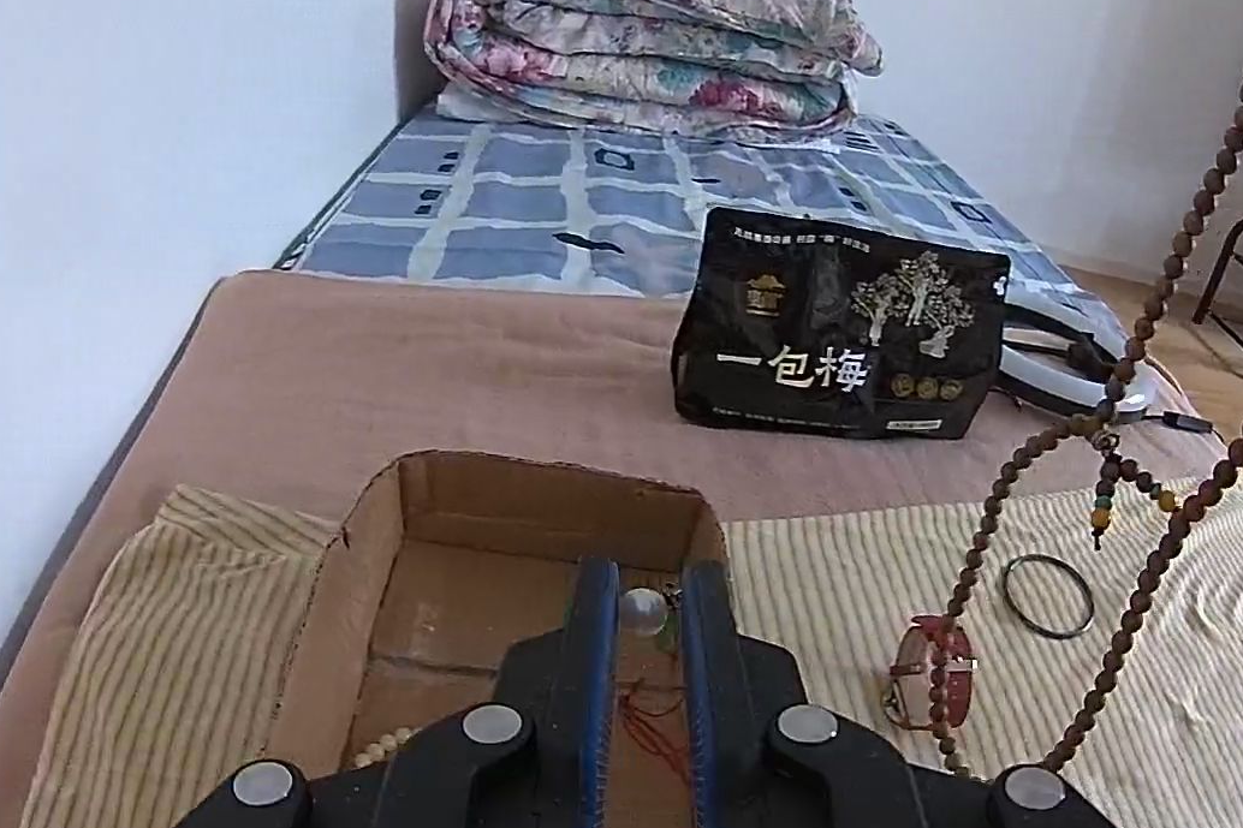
How much is the width of the black snack bag @ (816,326), in cm? No need to be exact. Reply in plain English.
About 15 cm across.
For this image, determine the depth of the black snack bag @ (816,326). (in cm) No need to be exact. Reply in plain English.
50 cm, roughly.
Between the cardboard box @ (456,559) and the black snack bag @ (816,326), how far is it, in cm? No need to be exact. Reply in plain English.
28 cm
